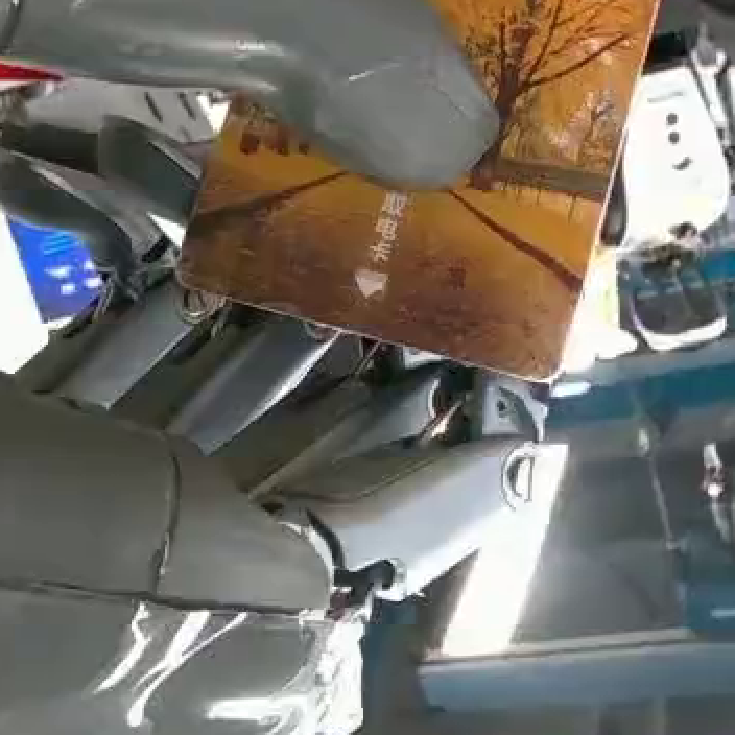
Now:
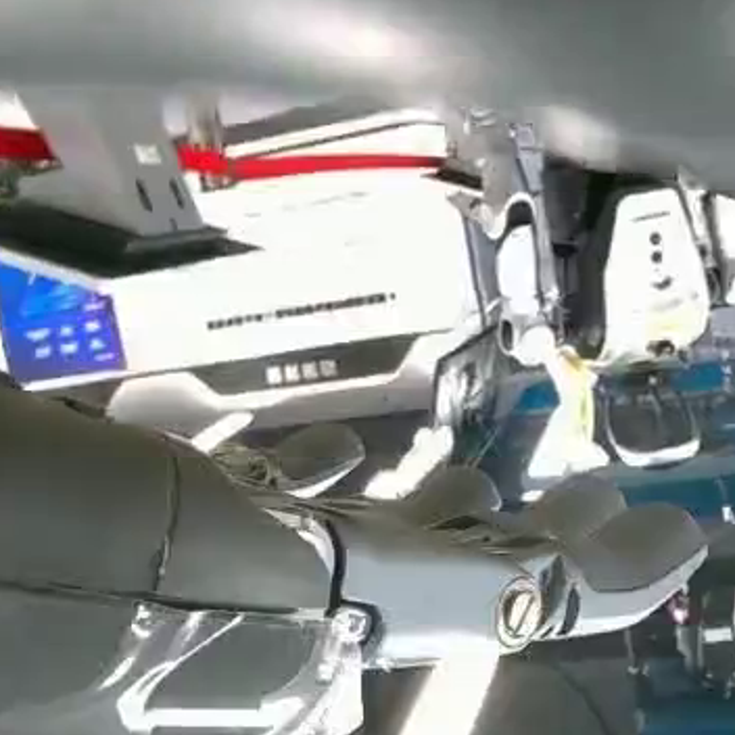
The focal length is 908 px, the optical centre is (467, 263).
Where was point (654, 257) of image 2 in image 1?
[672, 138]
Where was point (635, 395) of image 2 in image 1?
[659, 280]
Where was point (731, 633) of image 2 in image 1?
out of view
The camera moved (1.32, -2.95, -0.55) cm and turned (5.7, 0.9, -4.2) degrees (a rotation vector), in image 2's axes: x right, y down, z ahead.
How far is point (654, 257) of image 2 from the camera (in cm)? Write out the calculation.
Same point in image 1: (672, 138)
Lens distortion: small
With the camera's turn undone = (672, 138) rotated by (-5.7, -0.9, 4.2) degrees = (661, 244)
Shift in y = 244 - 257 = -13 px
Pixels from centre = 244 - 263 = -19 px
Depth = (focal length * move down - pixels from centre * move ahead) / shift = (908 * (-2.95) - (-19) * (-0.55)) / (-13) = (-2678.6 - 10.45) / (-13) = -2689.05 / (-13) = 206.9 cm
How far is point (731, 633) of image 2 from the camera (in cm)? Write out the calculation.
Same point in image 1: out of view, so can't triangulate
Depth by eye ≈ 210.6 cm
